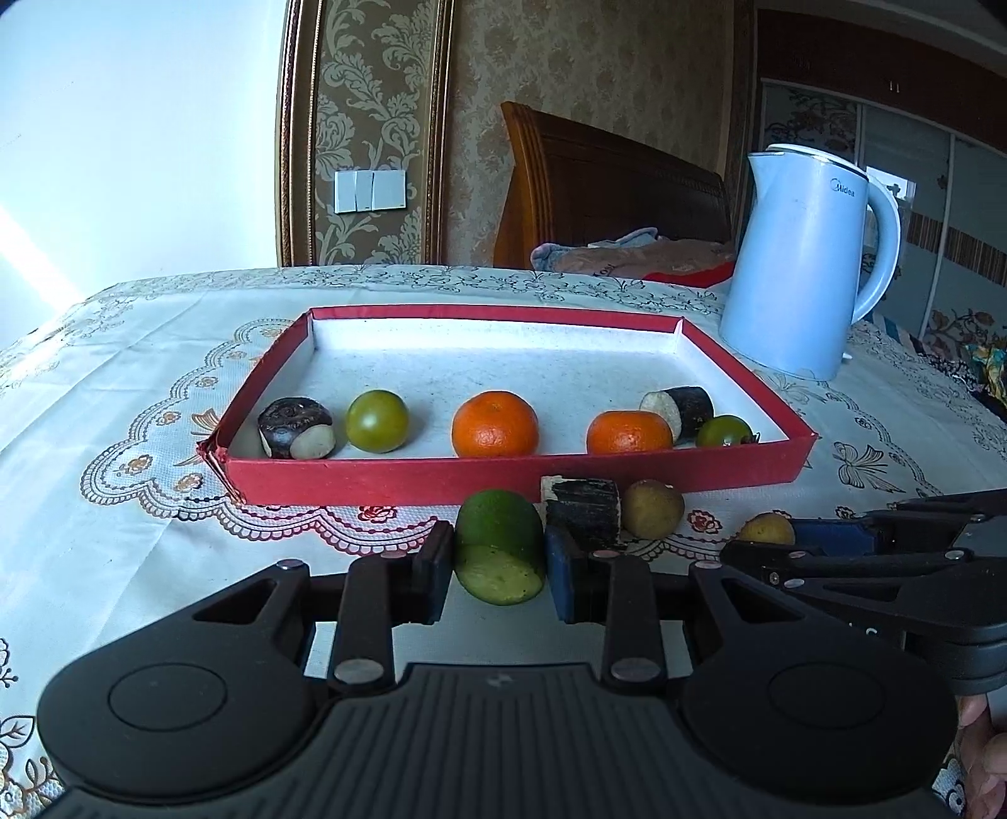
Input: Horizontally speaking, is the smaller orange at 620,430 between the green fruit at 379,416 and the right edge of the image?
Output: yes
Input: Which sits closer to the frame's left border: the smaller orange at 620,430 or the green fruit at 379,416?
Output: the green fruit
